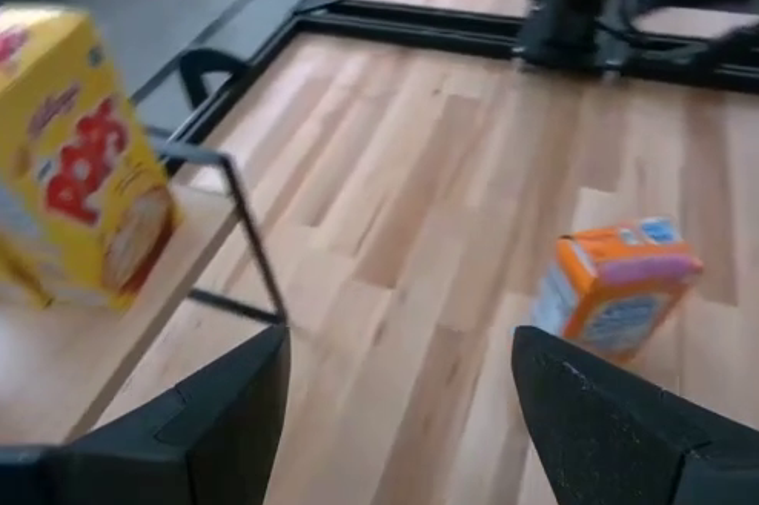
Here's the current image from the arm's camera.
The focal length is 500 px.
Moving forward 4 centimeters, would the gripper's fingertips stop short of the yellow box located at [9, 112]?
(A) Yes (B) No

A

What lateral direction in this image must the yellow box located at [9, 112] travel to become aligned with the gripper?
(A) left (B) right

B

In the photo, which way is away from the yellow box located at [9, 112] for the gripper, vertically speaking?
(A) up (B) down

B

